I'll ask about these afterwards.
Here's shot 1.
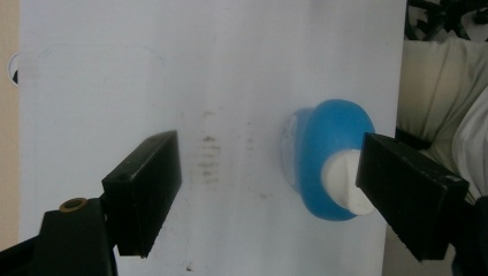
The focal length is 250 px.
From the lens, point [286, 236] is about 0.33 meters away.
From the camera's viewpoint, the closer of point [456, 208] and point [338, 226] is point [456, 208].
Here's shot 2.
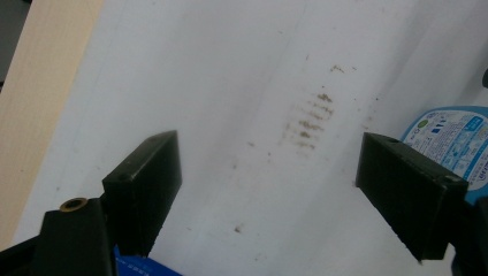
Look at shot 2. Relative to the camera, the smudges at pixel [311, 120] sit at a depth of 0.27 meters.
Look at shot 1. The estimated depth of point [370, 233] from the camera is 0.32 meters.
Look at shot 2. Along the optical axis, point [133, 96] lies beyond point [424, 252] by 0.21 meters.
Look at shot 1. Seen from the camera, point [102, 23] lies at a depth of 0.33 meters.
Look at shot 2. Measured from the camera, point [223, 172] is 0.29 meters away.
